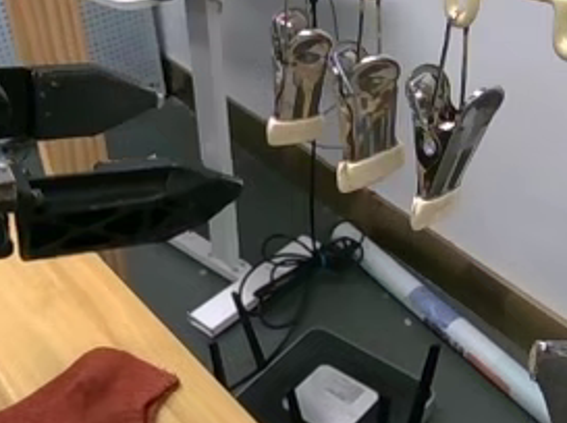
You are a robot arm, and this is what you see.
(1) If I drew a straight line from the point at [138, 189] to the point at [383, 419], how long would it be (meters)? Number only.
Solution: 0.82
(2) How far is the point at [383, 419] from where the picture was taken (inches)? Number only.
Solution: 40
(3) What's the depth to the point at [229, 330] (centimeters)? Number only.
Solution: 133
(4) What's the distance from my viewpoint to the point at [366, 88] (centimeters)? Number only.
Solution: 34
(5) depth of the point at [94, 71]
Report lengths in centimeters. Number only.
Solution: 30
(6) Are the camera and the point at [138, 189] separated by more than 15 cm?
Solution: Yes
